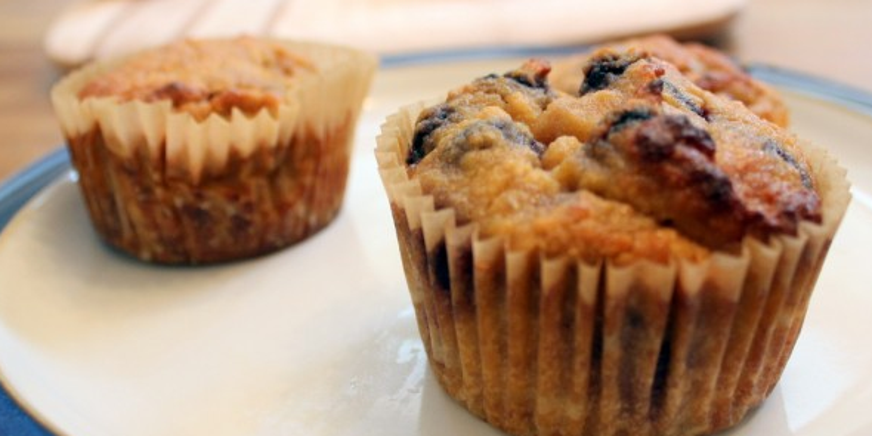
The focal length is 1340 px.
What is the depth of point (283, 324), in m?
0.267
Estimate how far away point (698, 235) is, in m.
0.204
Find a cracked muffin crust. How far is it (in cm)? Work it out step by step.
Pixel: (612, 164)
Edges: (414, 144), (813, 182)
Size in the image = √((813 − 414)² + (182 − 144)²) = 401 px
Actual size ≈ 6.4 cm
Distance from the camera = focal length × actual size / size in the image = 1340 × 6.4 / 401 = 21.4 cm
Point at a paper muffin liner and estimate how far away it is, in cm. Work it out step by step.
Pixel: (218, 163)
Edges: (82, 186), (351, 142)
Size in the image = √((351 − 82)² + (186 − 142)²) = 273 px
Actual size ≈ 6.0 cm
Distance from the camera = focal length × actual size / size in the image = 1340 × 6.0 / 273 = 29.5 cm
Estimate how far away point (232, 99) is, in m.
0.285
